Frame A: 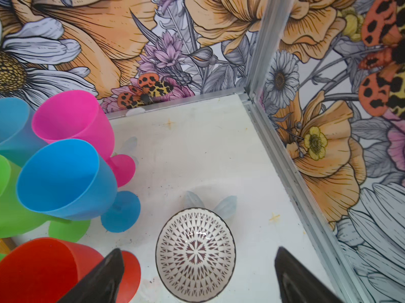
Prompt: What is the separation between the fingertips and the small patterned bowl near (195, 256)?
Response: 8.2 inches

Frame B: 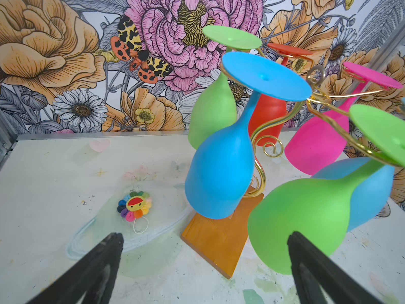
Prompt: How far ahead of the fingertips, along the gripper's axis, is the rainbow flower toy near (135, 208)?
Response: 8.5 inches

